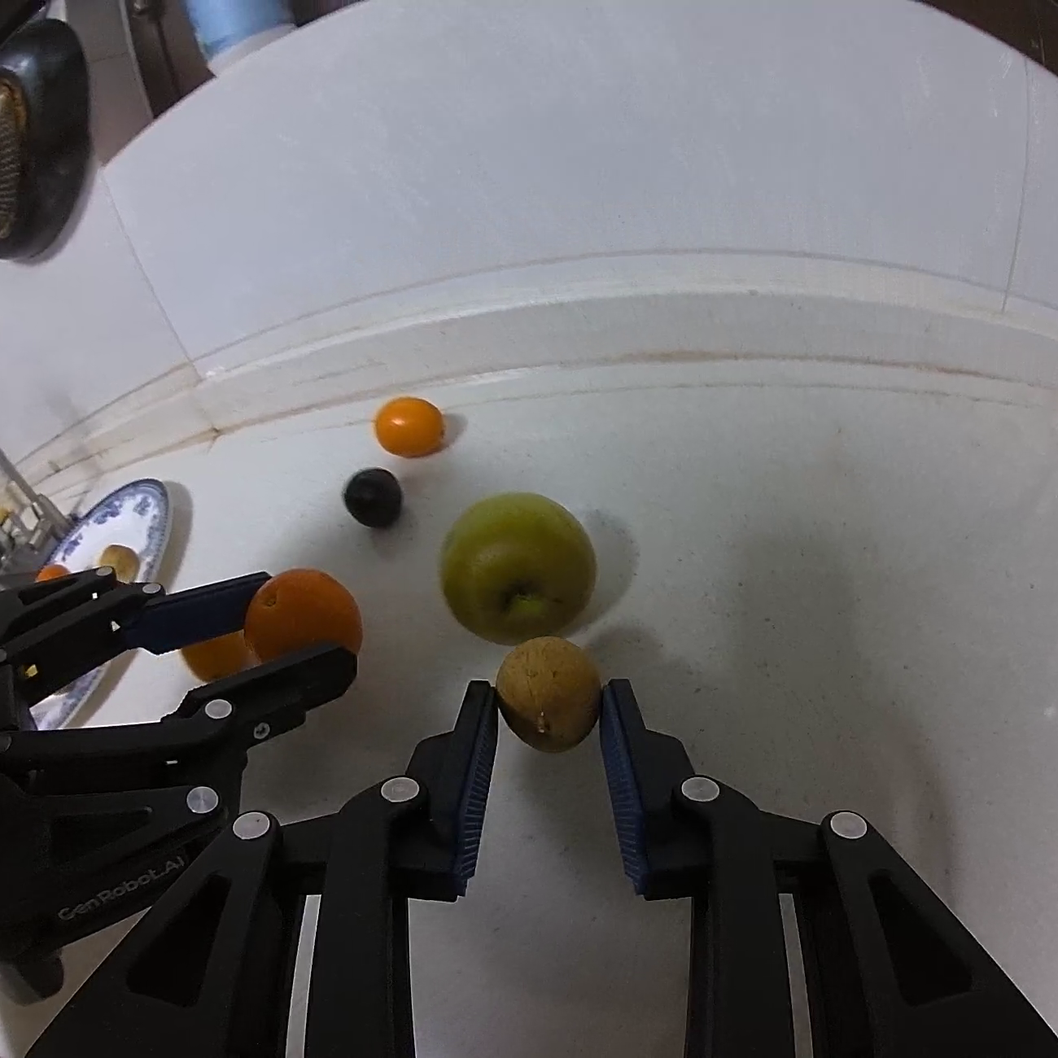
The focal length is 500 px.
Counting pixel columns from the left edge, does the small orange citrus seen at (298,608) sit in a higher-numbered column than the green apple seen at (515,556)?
no
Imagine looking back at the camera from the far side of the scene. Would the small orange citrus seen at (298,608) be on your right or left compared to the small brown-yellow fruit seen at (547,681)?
right
